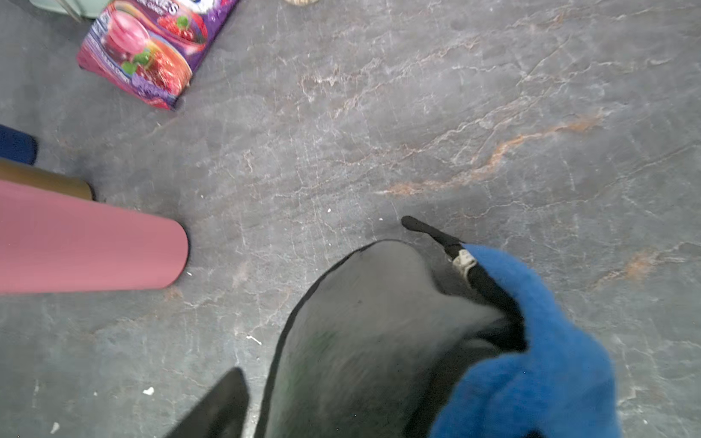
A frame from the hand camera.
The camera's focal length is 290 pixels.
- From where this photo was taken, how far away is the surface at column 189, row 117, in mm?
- Looks like 315 mm.
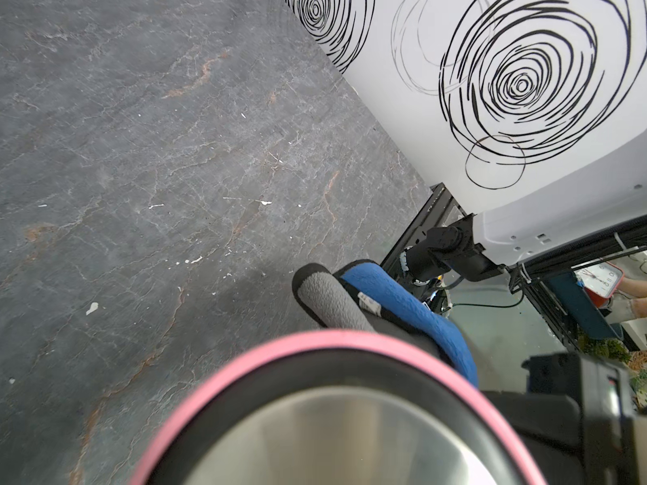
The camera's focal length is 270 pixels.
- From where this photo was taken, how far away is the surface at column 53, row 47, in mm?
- Looks like 329 mm.
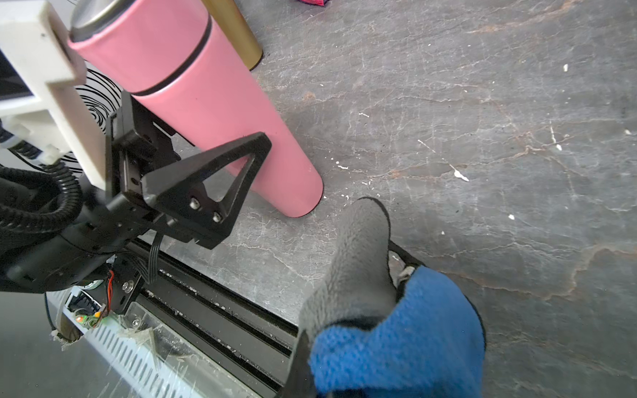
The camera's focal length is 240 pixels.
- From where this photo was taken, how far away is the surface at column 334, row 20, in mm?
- Looks like 408 mm.
